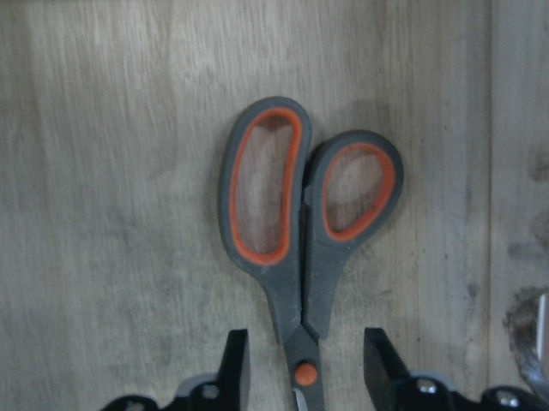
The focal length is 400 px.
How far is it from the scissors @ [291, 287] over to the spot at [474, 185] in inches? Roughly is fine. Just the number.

3

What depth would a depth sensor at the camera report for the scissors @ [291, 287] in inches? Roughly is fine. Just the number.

7

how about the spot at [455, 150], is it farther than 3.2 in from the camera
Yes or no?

yes

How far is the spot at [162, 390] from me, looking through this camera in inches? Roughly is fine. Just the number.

7

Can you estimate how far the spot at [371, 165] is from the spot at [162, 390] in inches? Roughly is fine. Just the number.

5

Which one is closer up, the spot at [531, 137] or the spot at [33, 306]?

spot at [531, 137]

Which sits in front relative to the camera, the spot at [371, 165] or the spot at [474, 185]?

spot at [474, 185]

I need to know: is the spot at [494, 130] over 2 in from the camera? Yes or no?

yes

